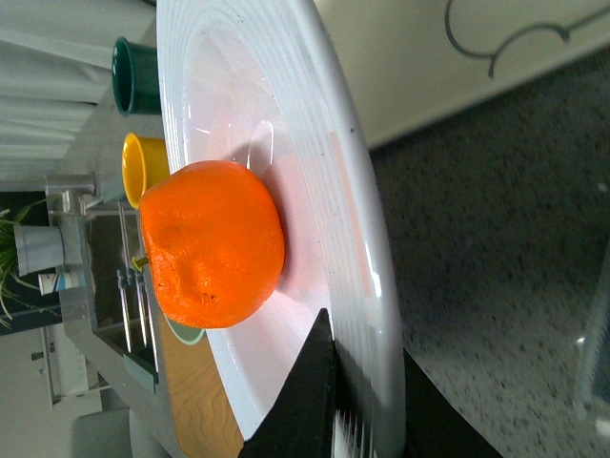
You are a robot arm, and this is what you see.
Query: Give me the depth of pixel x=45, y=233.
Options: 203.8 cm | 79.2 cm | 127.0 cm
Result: 127.0 cm
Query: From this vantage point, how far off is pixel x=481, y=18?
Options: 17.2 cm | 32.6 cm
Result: 17.2 cm
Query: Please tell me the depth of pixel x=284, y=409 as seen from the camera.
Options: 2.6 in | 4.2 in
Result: 2.6 in
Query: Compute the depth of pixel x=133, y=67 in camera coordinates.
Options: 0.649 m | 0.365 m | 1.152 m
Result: 0.365 m
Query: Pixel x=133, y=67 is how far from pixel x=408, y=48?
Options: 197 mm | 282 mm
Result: 282 mm
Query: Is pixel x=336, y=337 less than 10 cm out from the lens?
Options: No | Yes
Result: Yes
